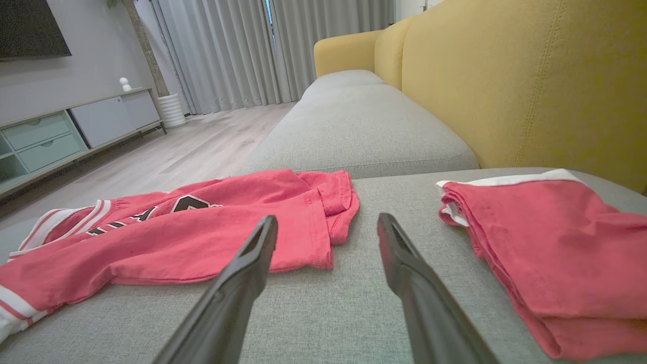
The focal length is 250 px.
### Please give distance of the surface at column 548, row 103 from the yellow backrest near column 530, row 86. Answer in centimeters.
roughly 4.1 cm

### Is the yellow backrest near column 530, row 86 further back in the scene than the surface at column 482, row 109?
no

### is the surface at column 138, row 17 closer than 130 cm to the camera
no

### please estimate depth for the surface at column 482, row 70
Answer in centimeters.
Close to 53.6 cm.

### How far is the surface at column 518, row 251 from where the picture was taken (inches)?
Roughly 6.8 in from the viewpoint.

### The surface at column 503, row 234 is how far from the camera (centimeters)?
It's roughly 18.3 cm from the lens.

